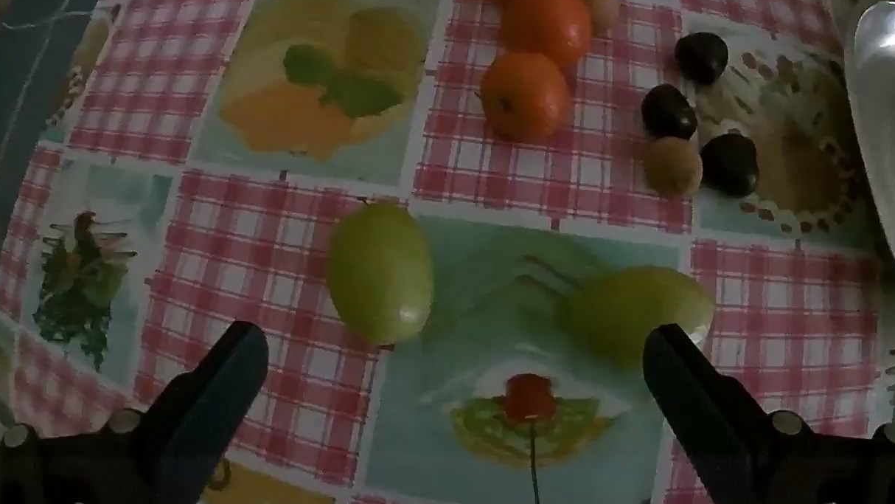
Operator: Wedging a spacer between the small brown fruit at column 671, row 159 and the green fruit at column 380, row 259, should it be placed just right or left of the small brown fruit at column 671, row 159 in the image?
Robot: Left
Operator: If the arm adds an item to the left end of the row formed by the green fruit at column 380, row 259 and the small brown fruit at column 671, row 159, which one does it go next to, the small brown fruit at column 671, row 159 or the green fruit at column 380, row 259?
Robot: The green fruit
Operator: Suppose the image is a map with north at the bottom. Is the green fruit at column 380, row 259 north of the small brown fruit at column 671, row 159?
Robot: Yes
Operator: In pixel coordinates with the origin at the top-left and y increasing downward, which has the smaller y value: the small brown fruit at column 671, row 159 or the green fruit at column 380, row 259?
Robot: The small brown fruit
